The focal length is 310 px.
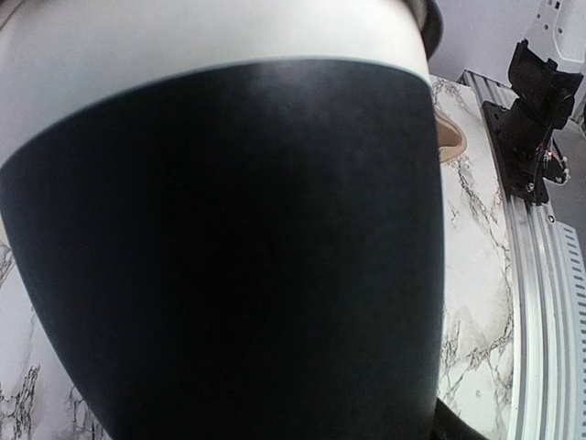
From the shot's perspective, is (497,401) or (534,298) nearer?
(497,401)

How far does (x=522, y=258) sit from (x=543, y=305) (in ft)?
0.177

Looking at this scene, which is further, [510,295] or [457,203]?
[457,203]

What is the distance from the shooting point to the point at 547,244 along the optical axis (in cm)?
26.8

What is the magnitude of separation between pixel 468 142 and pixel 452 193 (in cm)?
10.6

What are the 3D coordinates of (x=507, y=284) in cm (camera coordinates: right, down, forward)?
(19.4, 5.4, 23.9)

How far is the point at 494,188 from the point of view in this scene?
0.305m

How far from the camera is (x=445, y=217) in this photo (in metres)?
0.278

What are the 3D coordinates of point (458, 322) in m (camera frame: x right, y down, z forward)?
(0.130, 0.078, 0.220)

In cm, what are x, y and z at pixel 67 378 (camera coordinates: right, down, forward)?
(-18.4, 12.0, 17.7)

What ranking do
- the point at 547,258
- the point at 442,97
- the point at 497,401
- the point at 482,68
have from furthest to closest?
1. the point at 482,68
2. the point at 442,97
3. the point at 547,258
4. the point at 497,401

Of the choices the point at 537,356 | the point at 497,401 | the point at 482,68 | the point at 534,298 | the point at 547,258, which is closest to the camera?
the point at 497,401

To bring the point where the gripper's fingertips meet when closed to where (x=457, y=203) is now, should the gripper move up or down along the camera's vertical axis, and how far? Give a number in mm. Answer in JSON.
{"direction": "up", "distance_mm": 77}

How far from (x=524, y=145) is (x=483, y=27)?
0.263 m

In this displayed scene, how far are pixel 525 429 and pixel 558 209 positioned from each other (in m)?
0.272

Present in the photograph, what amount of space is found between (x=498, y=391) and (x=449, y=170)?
233 millimetres

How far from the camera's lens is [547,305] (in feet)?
0.751

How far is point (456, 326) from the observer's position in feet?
0.715

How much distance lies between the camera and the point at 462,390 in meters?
0.189

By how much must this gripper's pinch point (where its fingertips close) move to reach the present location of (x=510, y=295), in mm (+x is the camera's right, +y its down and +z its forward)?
(193, 10, 140)

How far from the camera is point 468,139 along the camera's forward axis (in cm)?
35.0

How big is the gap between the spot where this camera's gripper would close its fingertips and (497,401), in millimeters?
199

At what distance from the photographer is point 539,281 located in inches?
9.55

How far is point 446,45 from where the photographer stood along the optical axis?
17.95 inches

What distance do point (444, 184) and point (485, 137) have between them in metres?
0.138
